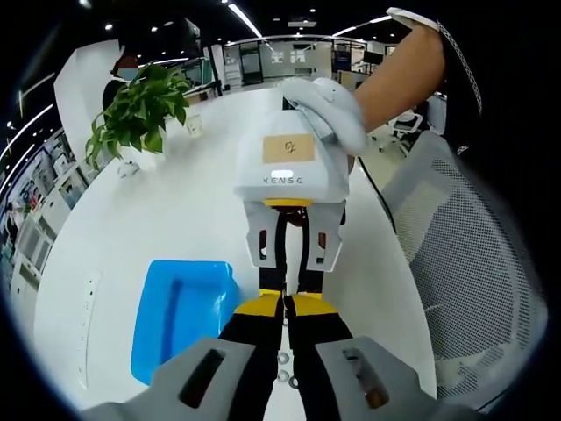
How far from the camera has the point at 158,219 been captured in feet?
1.068

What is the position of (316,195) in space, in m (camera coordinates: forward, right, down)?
(0.089, 0.015, -0.008)

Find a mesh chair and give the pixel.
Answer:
(473,264)

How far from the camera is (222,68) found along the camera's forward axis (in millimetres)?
4187

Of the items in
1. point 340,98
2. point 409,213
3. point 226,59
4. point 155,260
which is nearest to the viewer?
point 340,98

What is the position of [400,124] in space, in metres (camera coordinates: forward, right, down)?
(1.523, 1.224, -0.925)

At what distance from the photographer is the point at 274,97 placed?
1.005 metres

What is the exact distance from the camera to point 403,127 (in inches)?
59.77

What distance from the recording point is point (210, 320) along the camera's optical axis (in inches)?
7.48

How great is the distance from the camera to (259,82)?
4.643m

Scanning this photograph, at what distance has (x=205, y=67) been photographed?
3.701 feet

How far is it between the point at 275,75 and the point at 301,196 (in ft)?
19.650

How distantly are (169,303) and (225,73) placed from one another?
6.214 meters

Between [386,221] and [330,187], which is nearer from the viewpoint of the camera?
[330,187]

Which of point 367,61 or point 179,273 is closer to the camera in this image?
point 179,273

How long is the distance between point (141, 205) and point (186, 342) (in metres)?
0.358

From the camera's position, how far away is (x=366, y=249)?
0.818 feet

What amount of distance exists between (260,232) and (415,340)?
234 millimetres
